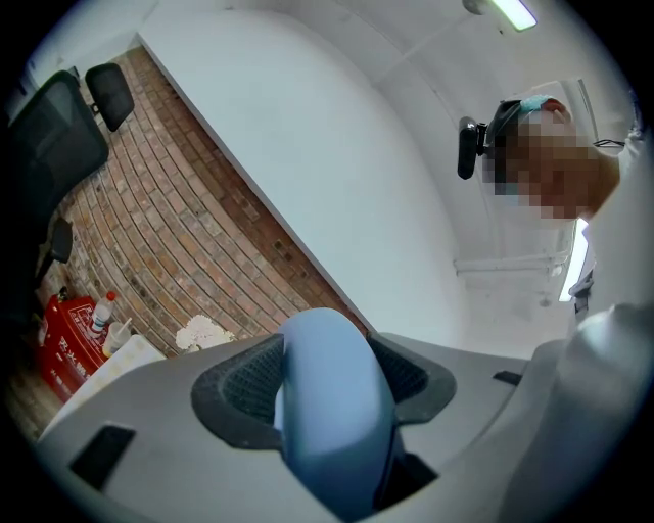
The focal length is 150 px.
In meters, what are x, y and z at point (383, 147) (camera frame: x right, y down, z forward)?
(0.454, -0.913, 1.042)

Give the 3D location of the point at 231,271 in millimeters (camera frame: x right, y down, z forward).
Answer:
(-451, 51, 657)

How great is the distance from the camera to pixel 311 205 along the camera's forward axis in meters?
0.703

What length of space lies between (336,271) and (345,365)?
2.214 feet

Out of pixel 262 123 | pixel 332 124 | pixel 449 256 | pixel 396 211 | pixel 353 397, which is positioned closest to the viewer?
pixel 353 397

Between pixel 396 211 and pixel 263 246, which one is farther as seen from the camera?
pixel 396 211

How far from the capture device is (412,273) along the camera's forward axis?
1111mm

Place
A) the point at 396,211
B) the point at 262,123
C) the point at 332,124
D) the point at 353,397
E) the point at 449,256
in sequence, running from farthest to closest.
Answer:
the point at 449,256 > the point at 396,211 > the point at 332,124 > the point at 262,123 > the point at 353,397

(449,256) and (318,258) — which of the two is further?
(449,256)

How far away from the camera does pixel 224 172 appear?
64.4 cm

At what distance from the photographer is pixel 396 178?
108.8 cm

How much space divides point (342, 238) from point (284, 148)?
1.774 ft

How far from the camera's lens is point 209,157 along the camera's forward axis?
60.2 cm

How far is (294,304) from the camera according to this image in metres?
0.815

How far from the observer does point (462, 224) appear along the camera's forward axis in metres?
1.598

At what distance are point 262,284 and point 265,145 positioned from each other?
67.6 centimetres

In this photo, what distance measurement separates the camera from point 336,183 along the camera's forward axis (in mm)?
784

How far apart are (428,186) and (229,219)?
1849mm

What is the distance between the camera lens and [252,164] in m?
0.572

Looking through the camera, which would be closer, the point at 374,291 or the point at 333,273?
the point at 333,273

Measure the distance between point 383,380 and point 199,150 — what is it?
1.088 m

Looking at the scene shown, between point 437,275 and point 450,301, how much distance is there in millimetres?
580

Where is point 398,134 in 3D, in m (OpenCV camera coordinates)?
(0.702, -1.258, 1.202)
